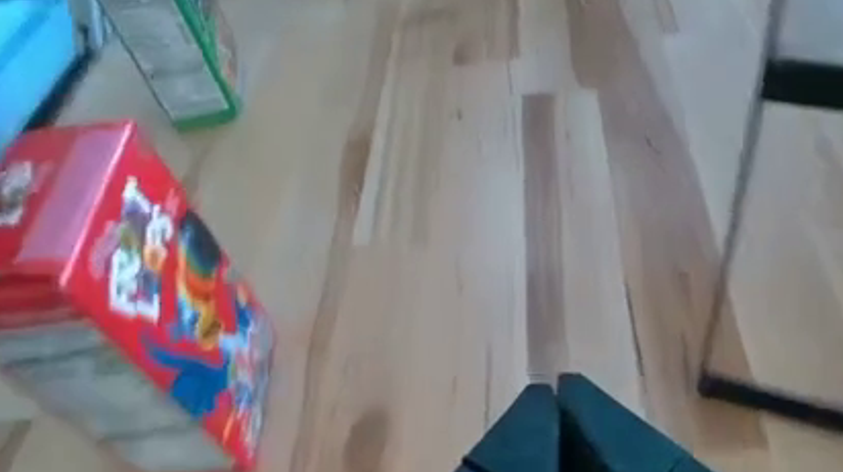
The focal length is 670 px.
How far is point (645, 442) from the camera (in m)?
0.079
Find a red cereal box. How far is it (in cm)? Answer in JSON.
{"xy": [86, 289], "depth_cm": 18.0}
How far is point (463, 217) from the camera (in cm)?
33.8
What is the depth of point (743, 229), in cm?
30.9
